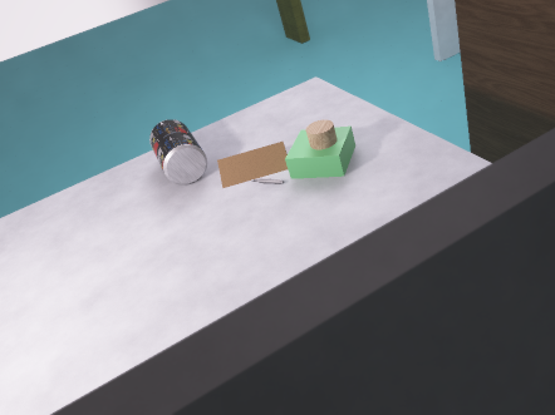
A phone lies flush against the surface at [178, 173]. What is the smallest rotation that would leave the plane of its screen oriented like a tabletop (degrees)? approximately 90°
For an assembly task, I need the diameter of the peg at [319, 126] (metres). approximately 0.040m
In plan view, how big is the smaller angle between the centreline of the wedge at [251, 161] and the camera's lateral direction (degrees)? approximately 6°
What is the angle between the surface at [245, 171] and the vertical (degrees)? approximately 62°
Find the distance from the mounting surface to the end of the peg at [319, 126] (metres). approximately 0.025m
